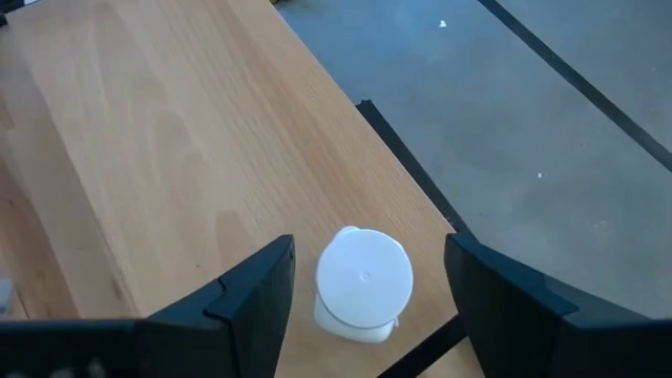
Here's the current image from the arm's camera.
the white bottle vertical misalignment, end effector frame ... Down: 2.3 cm
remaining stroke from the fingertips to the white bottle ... 1.9 cm
